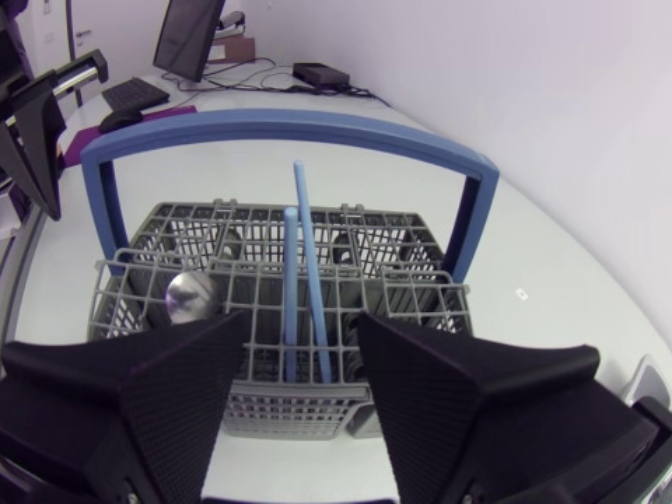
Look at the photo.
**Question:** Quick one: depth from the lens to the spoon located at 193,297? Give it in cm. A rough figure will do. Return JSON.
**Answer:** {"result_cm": 14}

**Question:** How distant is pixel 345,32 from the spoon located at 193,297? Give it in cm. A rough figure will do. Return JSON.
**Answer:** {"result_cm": 119}

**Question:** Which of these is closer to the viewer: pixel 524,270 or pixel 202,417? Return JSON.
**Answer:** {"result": "pixel 202,417"}

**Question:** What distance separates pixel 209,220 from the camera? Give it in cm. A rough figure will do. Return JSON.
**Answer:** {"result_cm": 22}

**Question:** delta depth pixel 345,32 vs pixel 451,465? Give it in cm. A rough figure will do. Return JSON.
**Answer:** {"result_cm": 93}

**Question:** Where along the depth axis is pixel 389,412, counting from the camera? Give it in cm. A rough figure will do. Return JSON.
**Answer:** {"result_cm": 9}

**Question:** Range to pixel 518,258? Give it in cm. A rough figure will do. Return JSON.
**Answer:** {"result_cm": 43}

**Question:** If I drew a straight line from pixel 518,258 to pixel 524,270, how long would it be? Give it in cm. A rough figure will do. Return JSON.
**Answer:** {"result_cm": 3}

